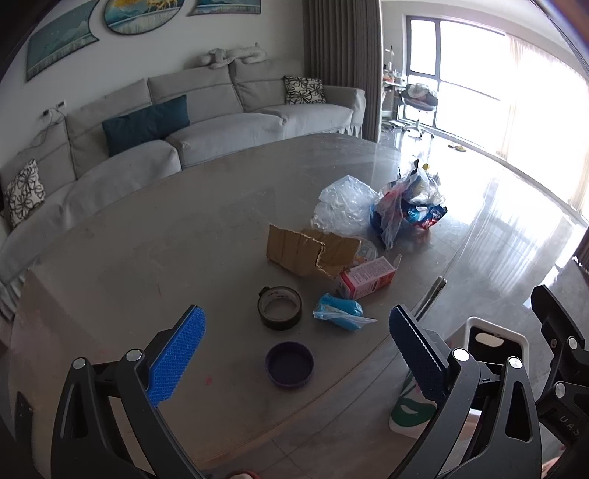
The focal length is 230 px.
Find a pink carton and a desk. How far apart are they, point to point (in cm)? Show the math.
Pink carton: pixel (368, 282), depth: about 24.4 cm
Desk: pixel (147, 240), depth: about 36.4 cm
Offset in the image plane: about 36.5 cm
Depth offset = 36.4 - 24.4 = 12.0 cm
Total distance = sqrt(offset in the image plane^2 + depth offset^2) = sqrt(36.5^2 + 12.0^2) = 38.4 cm
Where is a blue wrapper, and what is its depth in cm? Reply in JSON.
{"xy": [341, 311], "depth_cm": 22.2}
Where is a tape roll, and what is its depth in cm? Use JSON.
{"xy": [280, 308], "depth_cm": 25.6}
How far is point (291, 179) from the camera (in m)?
0.506
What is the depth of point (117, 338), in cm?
21.2
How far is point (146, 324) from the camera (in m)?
0.234
